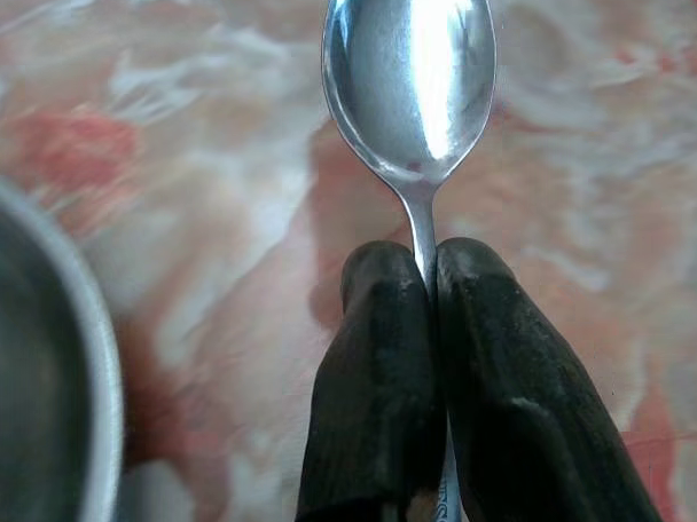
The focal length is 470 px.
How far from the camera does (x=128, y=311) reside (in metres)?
0.14

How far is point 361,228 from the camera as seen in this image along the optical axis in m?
0.17

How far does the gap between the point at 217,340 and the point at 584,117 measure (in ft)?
0.65

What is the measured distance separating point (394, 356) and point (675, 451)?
140mm

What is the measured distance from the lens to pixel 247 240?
16.2 cm

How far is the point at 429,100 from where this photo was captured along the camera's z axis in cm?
10.9

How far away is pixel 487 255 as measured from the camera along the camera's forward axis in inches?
3.40

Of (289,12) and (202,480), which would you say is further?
(289,12)

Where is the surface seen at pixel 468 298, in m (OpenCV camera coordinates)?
(0.018, 0.006, 0.070)

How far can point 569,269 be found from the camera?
0.578 ft

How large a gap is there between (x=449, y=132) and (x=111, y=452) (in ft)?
0.36

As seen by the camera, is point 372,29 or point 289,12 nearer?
point 372,29

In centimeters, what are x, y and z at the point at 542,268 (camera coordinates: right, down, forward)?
(7.4, 0.3, 17.5)

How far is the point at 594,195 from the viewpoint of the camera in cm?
19.8

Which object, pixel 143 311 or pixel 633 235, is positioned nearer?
pixel 143 311

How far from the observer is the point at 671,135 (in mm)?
223

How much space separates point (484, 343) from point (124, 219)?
0.457ft

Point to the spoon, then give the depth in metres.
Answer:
[412,78], 0.109 metres
